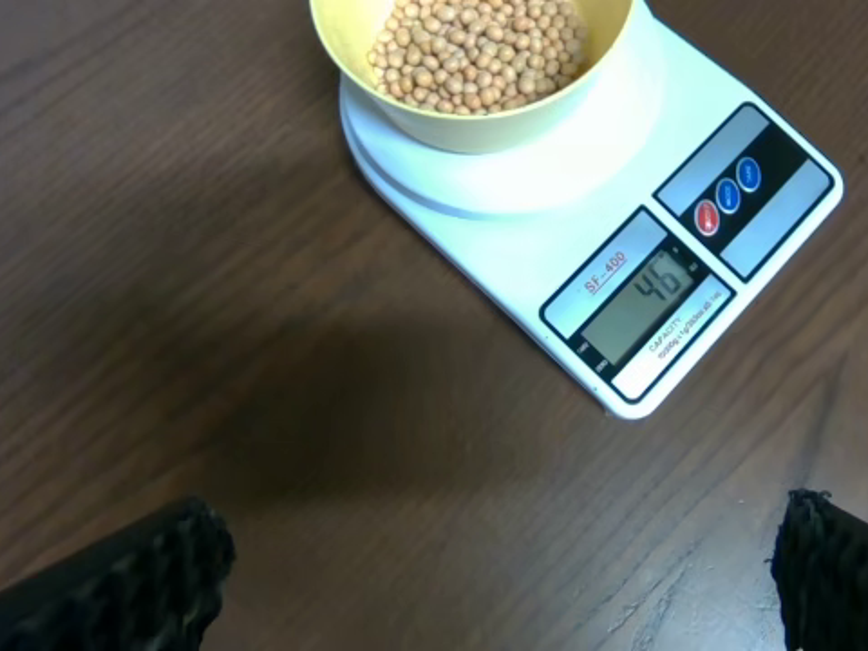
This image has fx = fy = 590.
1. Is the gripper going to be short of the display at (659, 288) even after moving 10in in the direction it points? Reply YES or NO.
NO
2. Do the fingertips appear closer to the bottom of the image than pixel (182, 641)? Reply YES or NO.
NO
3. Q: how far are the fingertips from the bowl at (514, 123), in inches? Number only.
6.0
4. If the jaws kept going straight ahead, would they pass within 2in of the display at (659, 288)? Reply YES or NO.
NO
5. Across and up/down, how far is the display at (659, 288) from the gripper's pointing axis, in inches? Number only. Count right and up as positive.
[2.5, -0.9]
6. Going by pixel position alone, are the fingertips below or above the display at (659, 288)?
below
